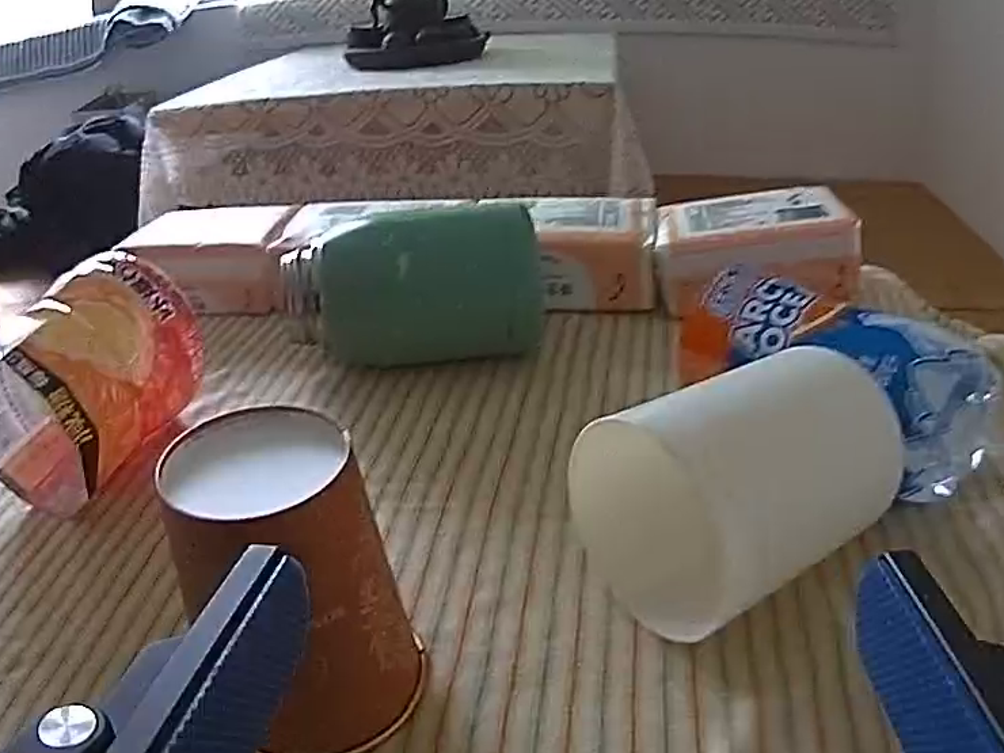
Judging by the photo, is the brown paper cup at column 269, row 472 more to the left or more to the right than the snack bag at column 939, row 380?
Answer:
left
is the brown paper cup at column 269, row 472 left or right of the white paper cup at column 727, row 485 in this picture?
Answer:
left
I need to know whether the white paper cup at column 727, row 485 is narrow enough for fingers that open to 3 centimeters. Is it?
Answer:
no
